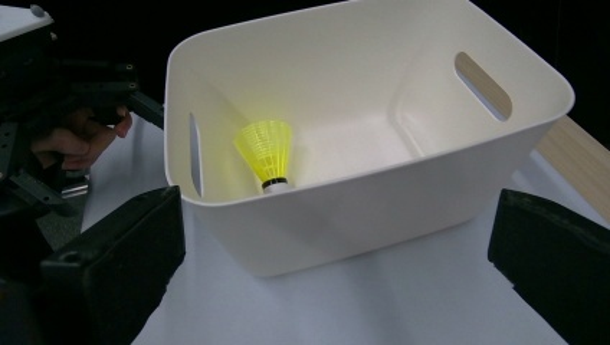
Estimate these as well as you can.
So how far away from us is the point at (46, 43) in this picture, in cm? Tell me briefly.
About 23.3 cm.
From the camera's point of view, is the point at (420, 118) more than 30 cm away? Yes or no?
Yes
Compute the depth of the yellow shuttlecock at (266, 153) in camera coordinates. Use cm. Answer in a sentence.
The camera is 31.2 cm from the yellow shuttlecock at (266, 153).
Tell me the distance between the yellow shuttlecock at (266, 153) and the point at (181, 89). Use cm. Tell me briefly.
Roughly 9.8 cm in a straight line.
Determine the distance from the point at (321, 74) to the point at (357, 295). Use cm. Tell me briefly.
About 22.4 cm apart.
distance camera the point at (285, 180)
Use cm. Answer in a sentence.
The camera is 31.4 cm from the point at (285, 180).
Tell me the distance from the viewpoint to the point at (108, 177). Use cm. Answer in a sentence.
That's 36.9 cm.
